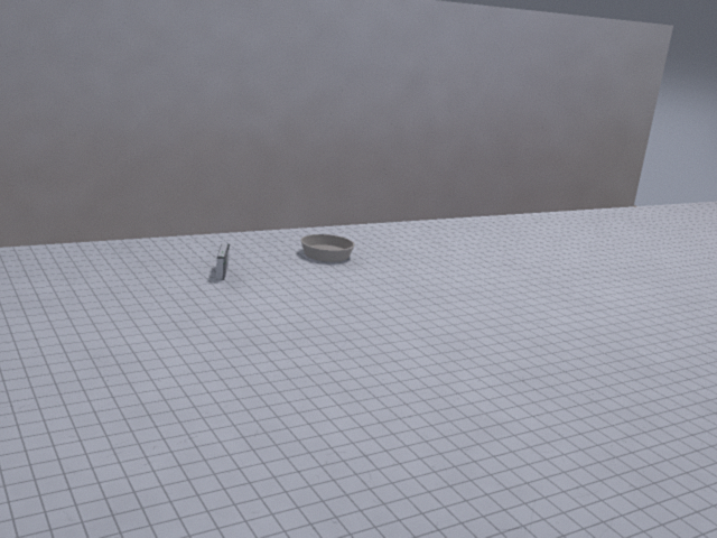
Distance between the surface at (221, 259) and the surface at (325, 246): 19.4 centimeters
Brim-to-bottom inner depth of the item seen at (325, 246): 1.3 centimeters
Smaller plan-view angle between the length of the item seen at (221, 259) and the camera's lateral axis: 86 degrees
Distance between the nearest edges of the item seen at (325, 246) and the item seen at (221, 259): 10.5 centimeters
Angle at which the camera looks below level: 19 degrees
